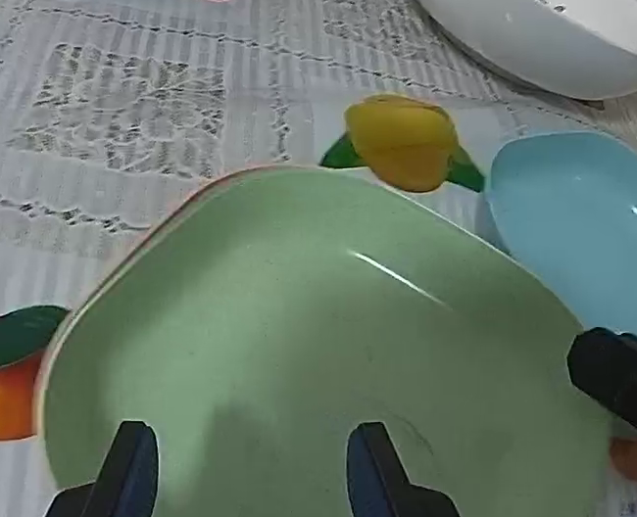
Query: distance camera the spot at pixel (390, 462)
Tell me briefly.
Result: Roughly 4.0 inches from the viewpoint.
Query: distance camera the spot at pixel (110, 316)
Tell me briefly.
Result: Roughly 6.1 inches from the viewpoint.
Query: distance camera the spot at pixel (583, 141)
Tell me briefly.
Result: Roughly 10.8 inches from the viewpoint.
Query: distance camera the spot at pixel (184, 453)
Tell me briefly.
Result: Roughly 6.1 inches from the viewpoint.
Query: distance camera the spot at pixel (365, 474)
Tell me briefly.
Result: Roughly 4.1 inches from the viewpoint.
